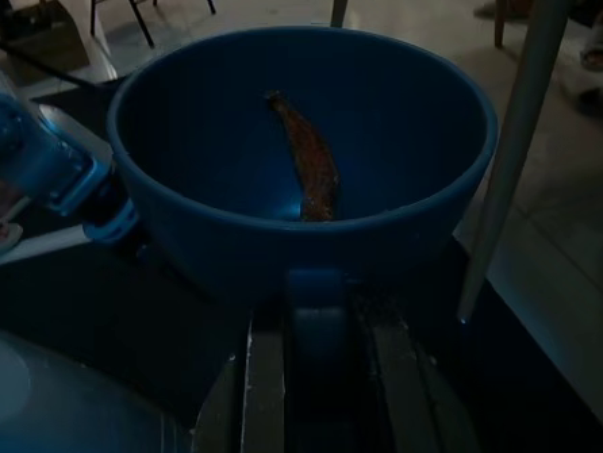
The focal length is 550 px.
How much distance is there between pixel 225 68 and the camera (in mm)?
158

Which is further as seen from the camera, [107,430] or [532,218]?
[532,218]

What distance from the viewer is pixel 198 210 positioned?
0.327ft

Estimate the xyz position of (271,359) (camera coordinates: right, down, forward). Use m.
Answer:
(-0.005, 0.019, 0.080)

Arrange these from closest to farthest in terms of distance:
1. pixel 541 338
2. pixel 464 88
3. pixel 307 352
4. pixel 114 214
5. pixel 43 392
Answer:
pixel 307 352, pixel 464 88, pixel 43 392, pixel 114 214, pixel 541 338

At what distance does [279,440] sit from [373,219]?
0.153 feet

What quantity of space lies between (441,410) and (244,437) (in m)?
0.027

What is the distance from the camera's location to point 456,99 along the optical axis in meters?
0.140

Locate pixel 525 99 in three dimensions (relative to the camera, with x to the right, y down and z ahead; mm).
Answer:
(310, -177, 776)

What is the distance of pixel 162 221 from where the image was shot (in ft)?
0.356

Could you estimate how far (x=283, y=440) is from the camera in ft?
0.223

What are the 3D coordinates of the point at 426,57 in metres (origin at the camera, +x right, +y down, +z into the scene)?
(0.034, -0.046, 0.149)

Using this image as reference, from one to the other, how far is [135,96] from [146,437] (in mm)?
226

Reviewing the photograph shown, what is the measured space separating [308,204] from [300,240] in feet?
0.137

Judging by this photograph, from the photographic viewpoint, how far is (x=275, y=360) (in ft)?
0.263

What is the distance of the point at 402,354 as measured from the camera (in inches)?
3.29

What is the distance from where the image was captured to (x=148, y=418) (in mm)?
304

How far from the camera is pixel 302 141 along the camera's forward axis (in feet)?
0.525

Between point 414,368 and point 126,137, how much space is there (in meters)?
0.081

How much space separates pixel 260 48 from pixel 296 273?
0.088 meters

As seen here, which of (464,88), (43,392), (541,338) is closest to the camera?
(464,88)

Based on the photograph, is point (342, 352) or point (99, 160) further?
point (99, 160)

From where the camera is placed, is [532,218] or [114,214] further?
[532,218]
